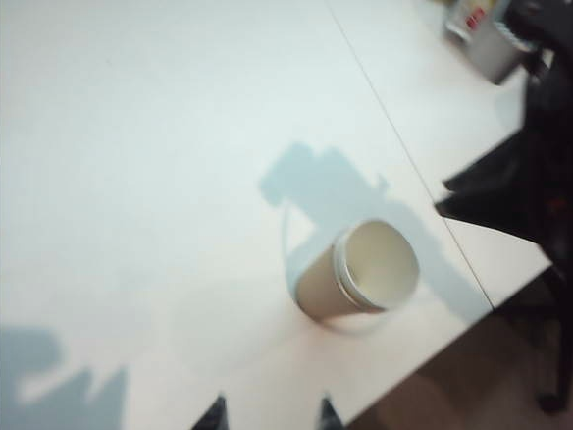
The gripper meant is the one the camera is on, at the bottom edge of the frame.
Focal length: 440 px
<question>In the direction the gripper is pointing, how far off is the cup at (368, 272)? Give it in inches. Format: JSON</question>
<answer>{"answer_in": 10.9}</answer>
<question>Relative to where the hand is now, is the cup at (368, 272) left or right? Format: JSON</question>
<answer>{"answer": "right"}</answer>
